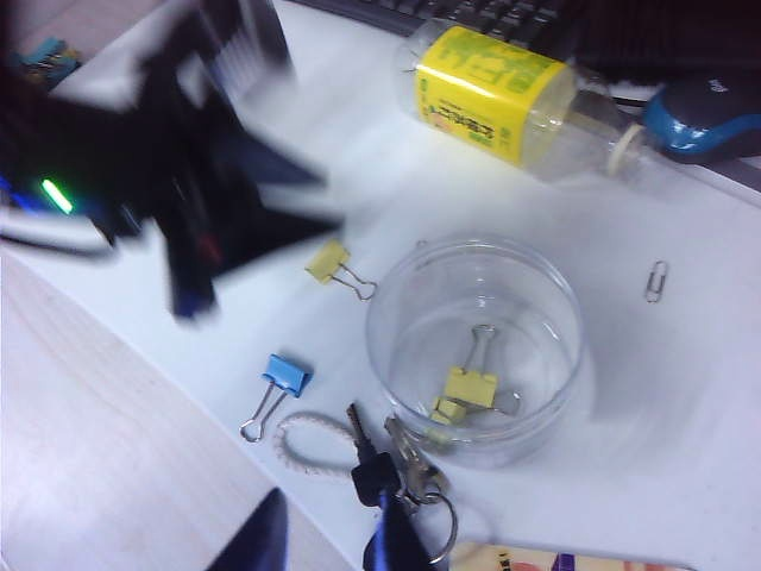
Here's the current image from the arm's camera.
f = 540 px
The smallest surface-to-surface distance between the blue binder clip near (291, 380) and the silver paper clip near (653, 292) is 0.194m.
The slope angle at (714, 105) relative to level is 14 degrees.
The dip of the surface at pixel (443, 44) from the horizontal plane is 3 degrees.
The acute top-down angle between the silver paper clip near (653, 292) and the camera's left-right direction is 63 degrees.
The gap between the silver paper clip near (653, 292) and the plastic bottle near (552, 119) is 0.051m.
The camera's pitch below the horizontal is 59 degrees.
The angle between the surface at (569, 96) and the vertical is 57 degrees.
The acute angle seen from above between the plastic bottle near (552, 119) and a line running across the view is 35 degrees.
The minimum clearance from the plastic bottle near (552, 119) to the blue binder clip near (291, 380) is 0.180m.
